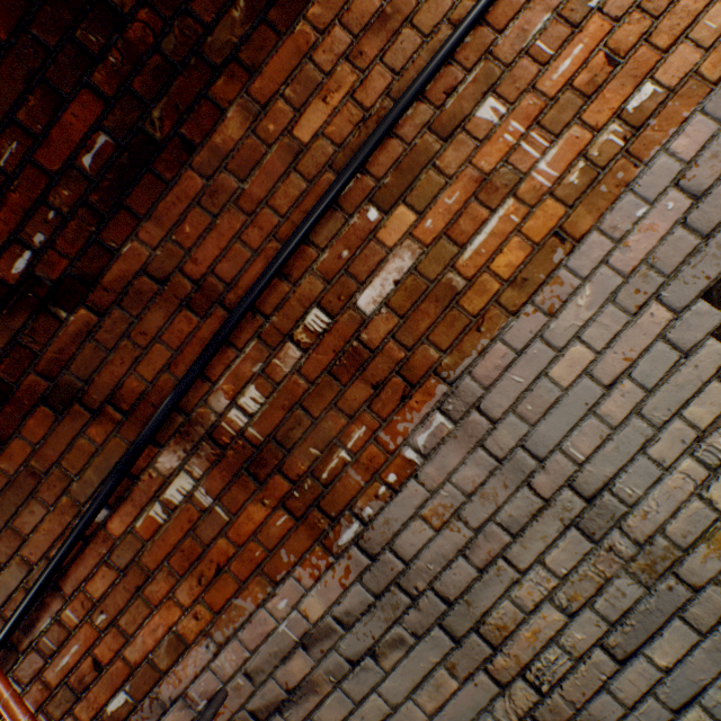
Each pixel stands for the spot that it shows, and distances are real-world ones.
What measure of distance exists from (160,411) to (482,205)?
4.36ft

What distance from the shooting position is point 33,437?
1.36 meters

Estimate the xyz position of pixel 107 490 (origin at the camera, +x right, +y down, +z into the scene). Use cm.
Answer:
(-91, 47, 130)

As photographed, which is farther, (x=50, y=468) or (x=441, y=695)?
(x=50, y=468)

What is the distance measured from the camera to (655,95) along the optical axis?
1.16 meters

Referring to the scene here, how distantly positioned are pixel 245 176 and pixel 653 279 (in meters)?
1.40

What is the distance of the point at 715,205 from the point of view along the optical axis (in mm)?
1099

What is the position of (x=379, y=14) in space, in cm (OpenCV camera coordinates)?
(6, -118, 123)

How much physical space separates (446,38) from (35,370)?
1.87m

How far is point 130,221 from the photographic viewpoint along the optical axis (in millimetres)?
1271

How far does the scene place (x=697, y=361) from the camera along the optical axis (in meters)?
1.09

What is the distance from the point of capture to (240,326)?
4.31 feet

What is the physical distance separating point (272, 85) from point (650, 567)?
1978 millimetres

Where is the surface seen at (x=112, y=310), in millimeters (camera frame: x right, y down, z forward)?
(-904, -182, 1312)

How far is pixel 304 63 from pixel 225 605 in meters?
1.93

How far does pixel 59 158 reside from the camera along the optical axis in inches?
47.2

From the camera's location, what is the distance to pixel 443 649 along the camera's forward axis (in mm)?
1187

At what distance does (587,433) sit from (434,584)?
0.70 metres

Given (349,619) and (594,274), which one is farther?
(349,619)

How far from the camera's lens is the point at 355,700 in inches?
48.2
